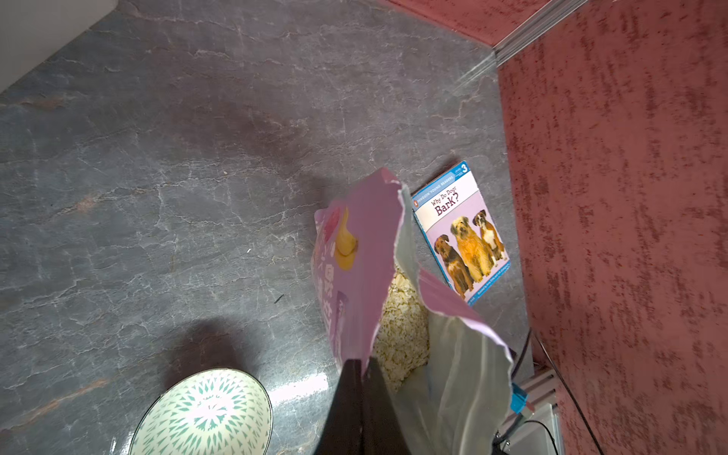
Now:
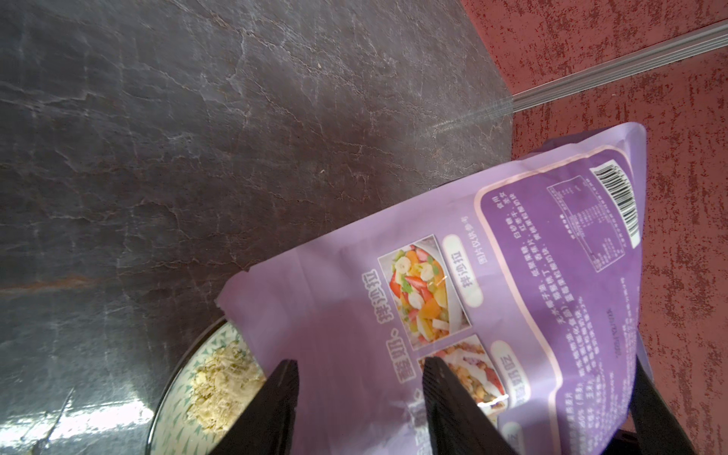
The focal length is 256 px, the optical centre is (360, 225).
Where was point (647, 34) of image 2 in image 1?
out of view
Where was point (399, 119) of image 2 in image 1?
[322, 167]
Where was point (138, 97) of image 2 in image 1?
[103, 268]
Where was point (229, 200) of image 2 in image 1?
[178, 303]
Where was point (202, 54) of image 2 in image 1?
[134, 219]
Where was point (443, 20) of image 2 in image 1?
[360, 39]
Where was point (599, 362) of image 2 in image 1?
moved
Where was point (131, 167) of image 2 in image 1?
[111, 309]
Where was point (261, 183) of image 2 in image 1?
[198, 282]
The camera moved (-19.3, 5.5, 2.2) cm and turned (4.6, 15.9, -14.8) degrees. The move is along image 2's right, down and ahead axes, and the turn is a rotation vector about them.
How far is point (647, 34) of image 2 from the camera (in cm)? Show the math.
Match in image 1: out of view, so can't triangulate
Estimated depth ~ 52.3 cm
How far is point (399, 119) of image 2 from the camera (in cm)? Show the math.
Match in image 1: (322, 167)
Lens distortion: small
Without the rotation = (322, 167) rotated by (-4.6, -15.9, 14.8) degrees = (261, 167)
Parallax in x = 261 - 399 = -138 px
Pixels from centre = 261 - 360 = -99 px
Depth = (focal length * move right - pixels from centre * move ahead) / parallax = (256 * (-19.3) - (-99) * 2.2) / (-138) = (-4940.8 - (-217.8)) / (-138) = -4723 / (-138) = 34.2 cm
